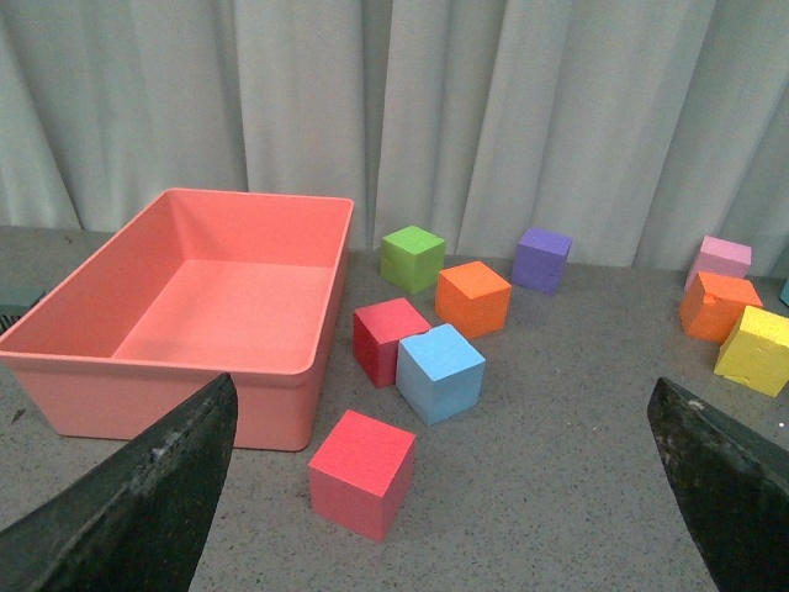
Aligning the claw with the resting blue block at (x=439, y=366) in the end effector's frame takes 3 cm to the right and 20 cm down.
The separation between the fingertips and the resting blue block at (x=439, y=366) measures 33 cm.
